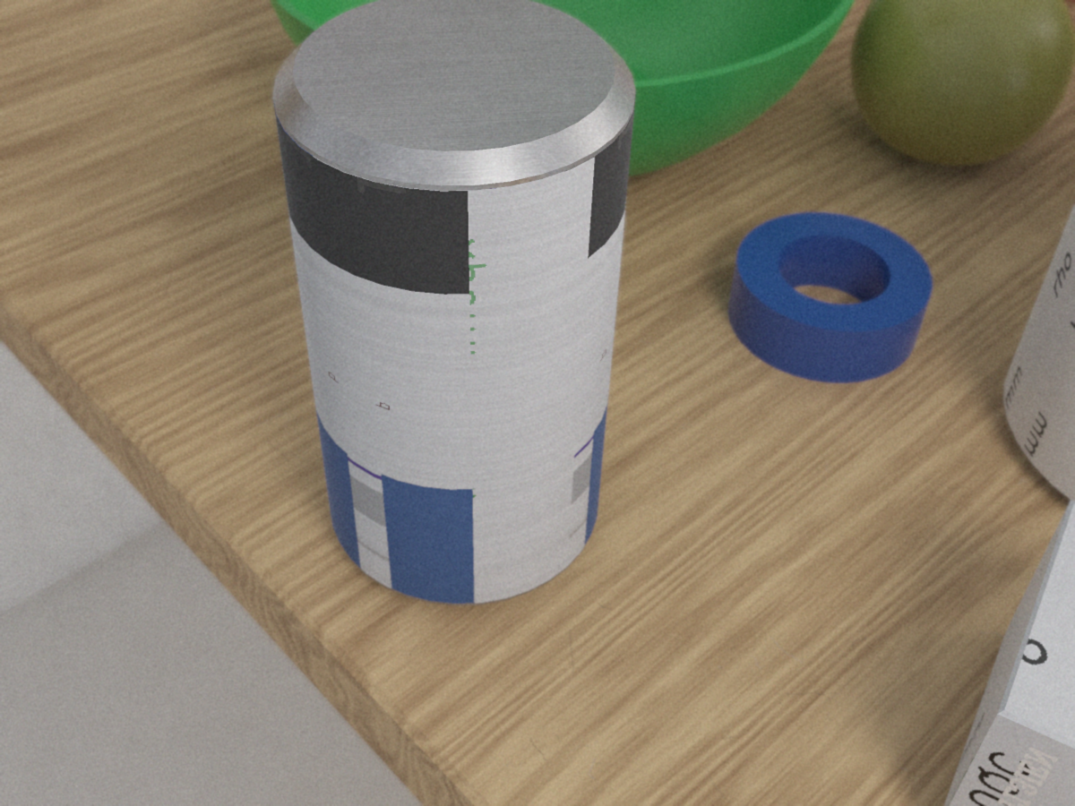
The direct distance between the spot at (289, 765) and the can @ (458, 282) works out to 108.6 cm.
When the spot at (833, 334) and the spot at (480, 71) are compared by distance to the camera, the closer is the spot at (480, 71).
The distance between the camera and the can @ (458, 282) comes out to 21.6 cm.
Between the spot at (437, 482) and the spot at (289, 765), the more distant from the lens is the spot at (289, 765).
